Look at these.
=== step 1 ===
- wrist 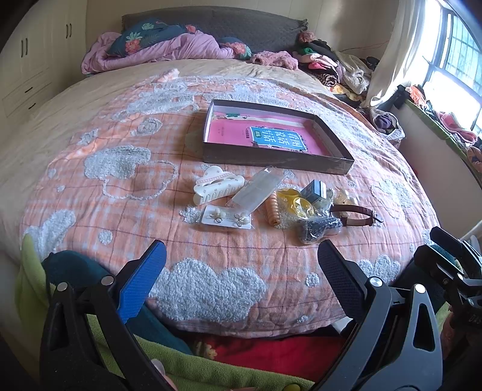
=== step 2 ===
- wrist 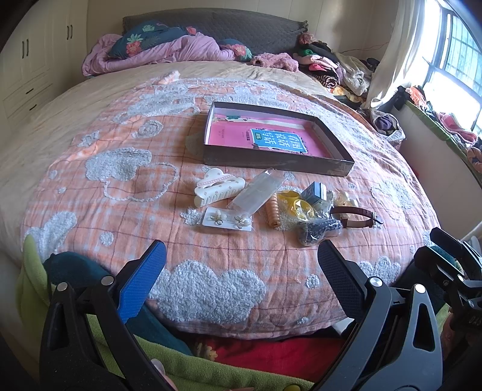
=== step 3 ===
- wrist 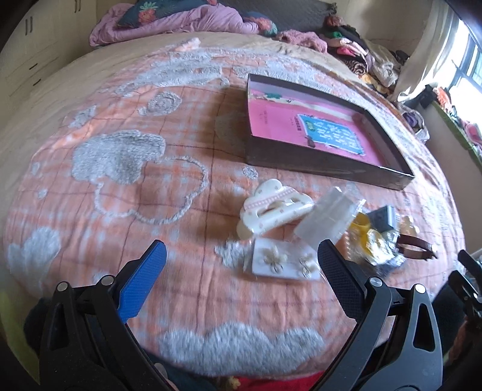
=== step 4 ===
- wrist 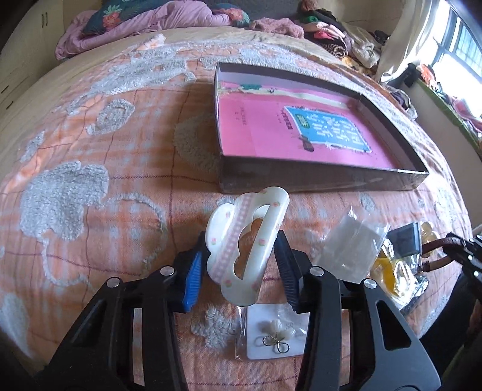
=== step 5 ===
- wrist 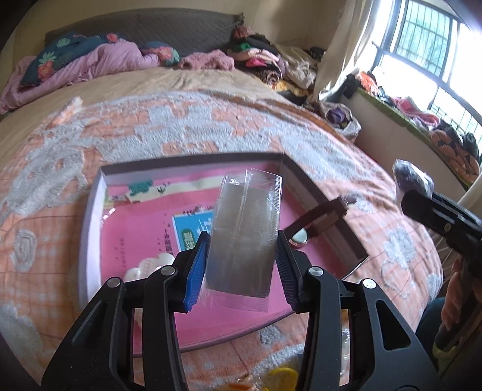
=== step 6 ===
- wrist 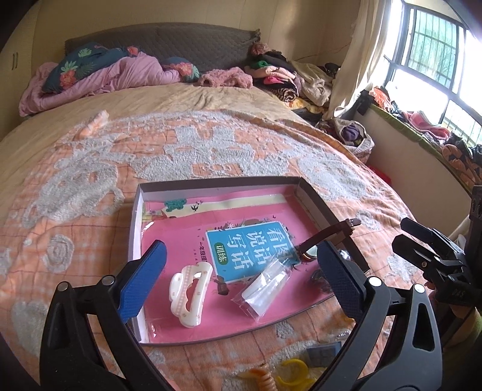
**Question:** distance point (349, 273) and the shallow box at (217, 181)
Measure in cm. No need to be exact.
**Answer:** I get 26 cm.

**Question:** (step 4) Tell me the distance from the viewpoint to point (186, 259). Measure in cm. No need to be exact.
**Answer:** Roughly 8 cm from the viewpoint.

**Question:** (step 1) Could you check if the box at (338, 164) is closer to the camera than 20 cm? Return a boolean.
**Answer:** false

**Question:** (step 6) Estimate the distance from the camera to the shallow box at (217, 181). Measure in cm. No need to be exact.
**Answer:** Its depth is about 31 cm.

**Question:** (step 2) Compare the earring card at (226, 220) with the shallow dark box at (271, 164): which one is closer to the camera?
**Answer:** Closer: the earring card

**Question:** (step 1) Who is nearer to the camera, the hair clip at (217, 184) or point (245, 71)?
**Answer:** It's the hair clip at (217, 184).

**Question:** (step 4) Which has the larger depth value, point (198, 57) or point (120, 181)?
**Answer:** It's point (198, 57).

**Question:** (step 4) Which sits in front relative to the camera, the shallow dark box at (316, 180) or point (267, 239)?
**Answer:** Point (267, 239) sits closer.

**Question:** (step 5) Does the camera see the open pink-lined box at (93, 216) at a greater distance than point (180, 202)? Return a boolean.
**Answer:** false

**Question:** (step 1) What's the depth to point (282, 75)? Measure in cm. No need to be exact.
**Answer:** It's 105 cm away.

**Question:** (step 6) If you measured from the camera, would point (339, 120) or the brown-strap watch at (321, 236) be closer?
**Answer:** The closer one is the brown-strap watch at (321, 236).

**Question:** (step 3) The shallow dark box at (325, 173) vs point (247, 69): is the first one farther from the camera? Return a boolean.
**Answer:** false

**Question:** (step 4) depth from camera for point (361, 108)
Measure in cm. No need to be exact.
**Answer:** Maybe 30 cm.

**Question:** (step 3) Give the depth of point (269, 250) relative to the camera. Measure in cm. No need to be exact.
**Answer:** I'd estimate 16 cm.

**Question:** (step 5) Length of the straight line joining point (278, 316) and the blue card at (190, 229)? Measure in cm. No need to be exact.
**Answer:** I'd say 13 cm.

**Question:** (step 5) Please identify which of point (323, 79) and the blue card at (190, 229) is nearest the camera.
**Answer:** Pretty sure it's the blue card at (190, 229).

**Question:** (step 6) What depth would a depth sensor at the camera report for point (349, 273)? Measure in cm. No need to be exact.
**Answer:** 7 cm from the camera.

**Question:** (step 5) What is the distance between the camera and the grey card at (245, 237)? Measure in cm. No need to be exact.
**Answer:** I'd estimate 10 cm.

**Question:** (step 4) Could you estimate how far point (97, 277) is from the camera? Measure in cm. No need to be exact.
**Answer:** 9 cm, roughly.

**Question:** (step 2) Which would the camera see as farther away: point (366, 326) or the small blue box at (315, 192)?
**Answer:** The small blue box at (315, 192) sits farther back.

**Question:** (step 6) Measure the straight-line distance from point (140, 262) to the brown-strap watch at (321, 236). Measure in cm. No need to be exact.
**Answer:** Roughly 23 cm.

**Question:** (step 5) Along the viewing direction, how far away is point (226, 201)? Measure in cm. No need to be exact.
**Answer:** Approximately 12 cm.

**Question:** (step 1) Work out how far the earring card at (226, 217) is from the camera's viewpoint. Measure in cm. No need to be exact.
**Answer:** It's roughly 24 cm from the lens.

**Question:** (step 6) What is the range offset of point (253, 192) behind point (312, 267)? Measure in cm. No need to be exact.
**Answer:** About 10 cm.

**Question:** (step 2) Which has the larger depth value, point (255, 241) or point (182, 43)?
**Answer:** That would be point (182, 43).

